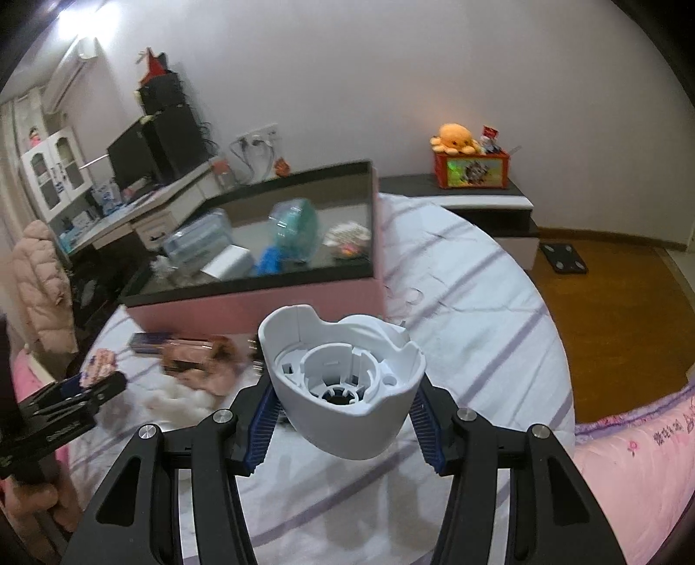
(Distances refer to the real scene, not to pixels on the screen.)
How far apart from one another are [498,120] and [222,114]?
139.6 cm

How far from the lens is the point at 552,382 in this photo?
13.0 cm

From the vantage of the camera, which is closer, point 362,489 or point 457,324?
point 362,489

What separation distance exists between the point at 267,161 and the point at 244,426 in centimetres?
144.9

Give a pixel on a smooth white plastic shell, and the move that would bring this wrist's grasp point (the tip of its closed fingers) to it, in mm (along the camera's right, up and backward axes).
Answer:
(343,387), offset (-1, 4, 35)

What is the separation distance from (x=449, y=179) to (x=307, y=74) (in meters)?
0.82

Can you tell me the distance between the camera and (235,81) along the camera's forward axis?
0.93 m

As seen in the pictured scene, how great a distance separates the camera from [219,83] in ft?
3.06

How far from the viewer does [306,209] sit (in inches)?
10.31

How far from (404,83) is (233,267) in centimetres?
118.5

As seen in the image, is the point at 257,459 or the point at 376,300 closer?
the point at 257,459

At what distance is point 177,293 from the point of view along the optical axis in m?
0.20

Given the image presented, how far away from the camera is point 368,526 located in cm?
10.2

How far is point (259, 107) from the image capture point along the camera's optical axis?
1044 millimetres

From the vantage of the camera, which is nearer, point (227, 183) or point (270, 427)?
point (270, 427)

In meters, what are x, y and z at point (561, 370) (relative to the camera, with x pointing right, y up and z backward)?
(0.152, -0.049, -0.134)

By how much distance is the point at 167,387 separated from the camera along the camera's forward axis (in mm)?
146

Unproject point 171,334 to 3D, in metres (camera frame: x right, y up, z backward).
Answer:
(-0.175, -0.037, -0.234)
